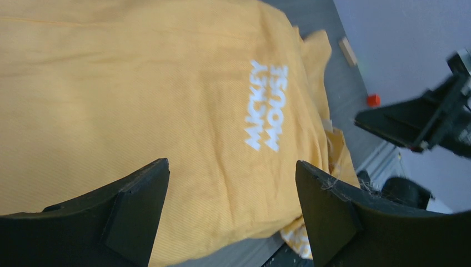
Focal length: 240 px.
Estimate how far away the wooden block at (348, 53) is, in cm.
64.6
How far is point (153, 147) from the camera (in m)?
0.252
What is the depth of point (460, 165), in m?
0.633
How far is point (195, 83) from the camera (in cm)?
28.4
